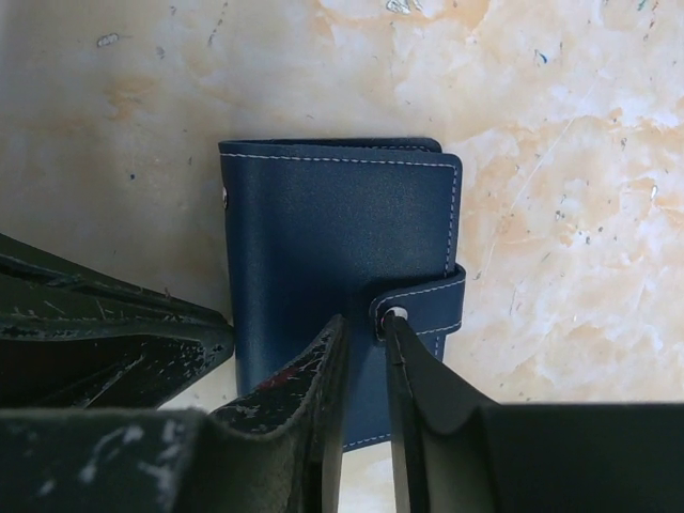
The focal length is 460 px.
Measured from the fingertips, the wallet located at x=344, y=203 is 3.9 centimetres away.
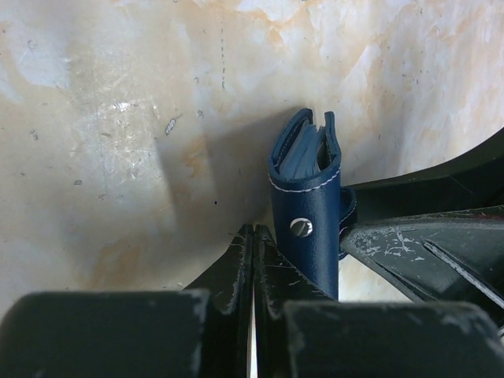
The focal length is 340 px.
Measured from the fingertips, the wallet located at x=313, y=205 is 4.5 centimetres away.
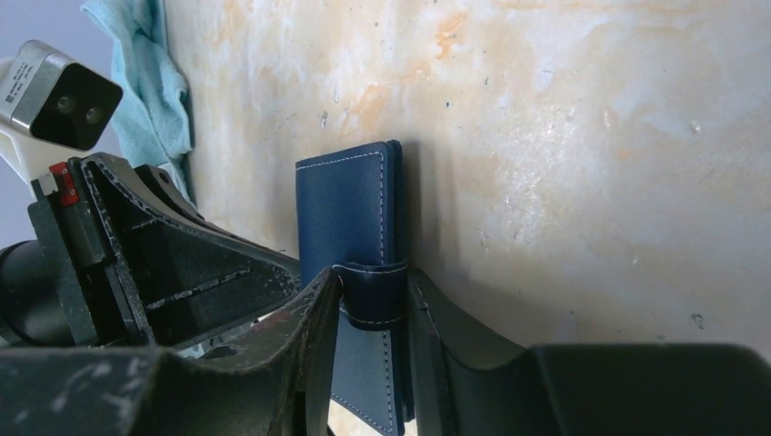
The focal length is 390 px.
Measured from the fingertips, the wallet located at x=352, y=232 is 1.8 centimetres away.
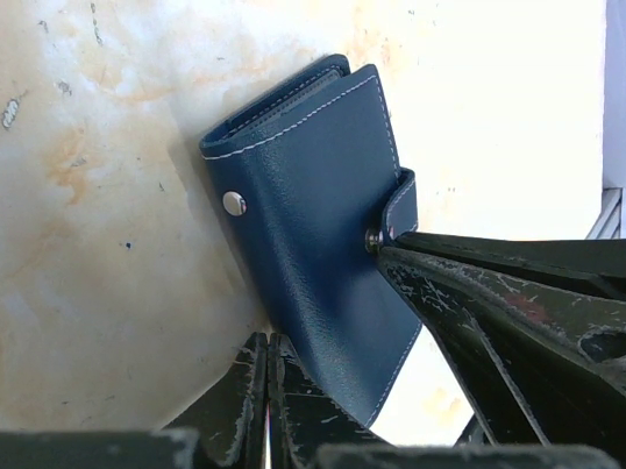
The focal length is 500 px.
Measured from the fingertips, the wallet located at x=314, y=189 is 4.7 centimetres away.
